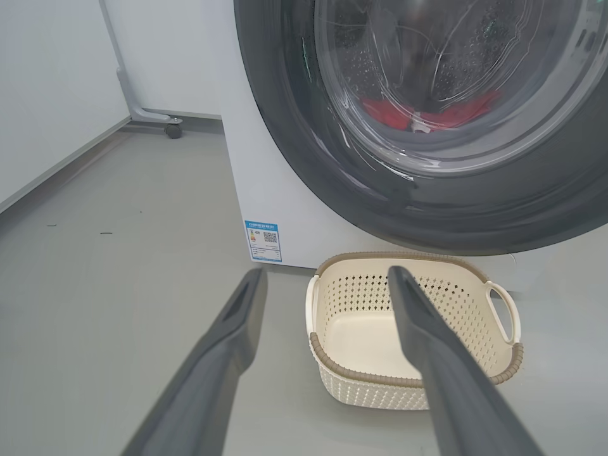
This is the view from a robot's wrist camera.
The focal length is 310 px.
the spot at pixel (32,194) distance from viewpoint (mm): 867
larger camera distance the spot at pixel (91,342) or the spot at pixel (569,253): spot at pixel (569,253)
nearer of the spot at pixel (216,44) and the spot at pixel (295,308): spot at pixel (216,44)
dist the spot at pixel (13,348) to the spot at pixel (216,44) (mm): 592
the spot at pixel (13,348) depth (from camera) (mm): 530
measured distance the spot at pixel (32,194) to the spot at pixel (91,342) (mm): 581
